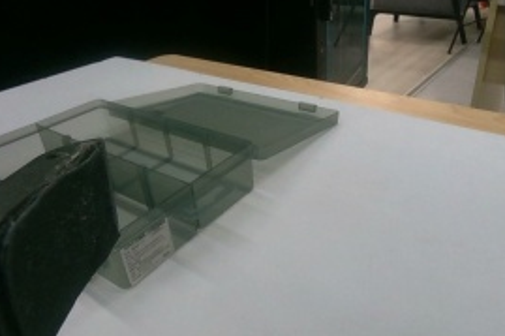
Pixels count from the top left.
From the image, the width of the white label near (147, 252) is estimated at 3.3 centimetres.
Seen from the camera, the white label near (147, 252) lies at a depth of 24.3 centimetres.
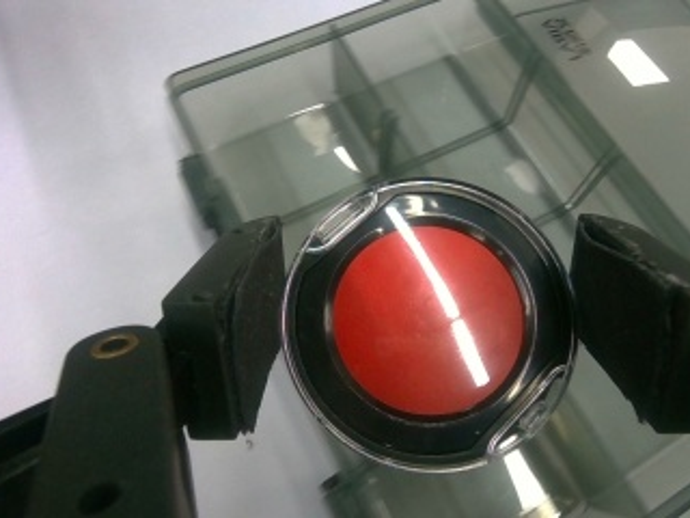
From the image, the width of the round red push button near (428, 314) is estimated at 3.5 centimetres.
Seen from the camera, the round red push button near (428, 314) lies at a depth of 8.7 centimetres.
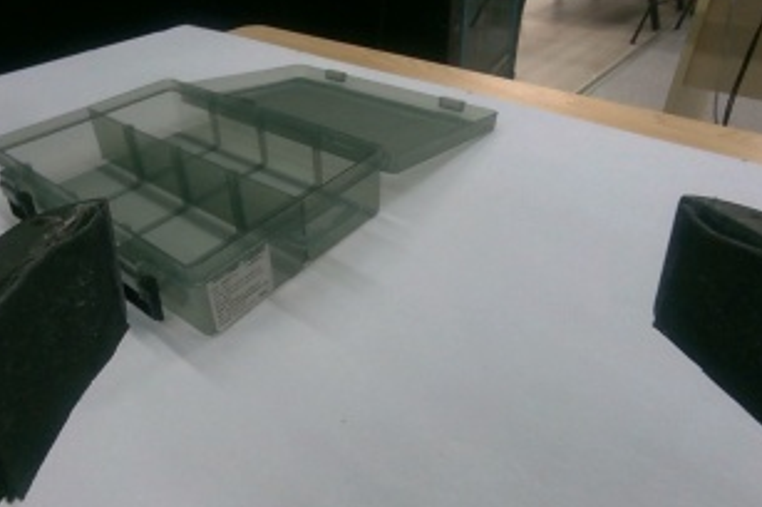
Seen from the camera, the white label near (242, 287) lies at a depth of 23.7 centimetres.
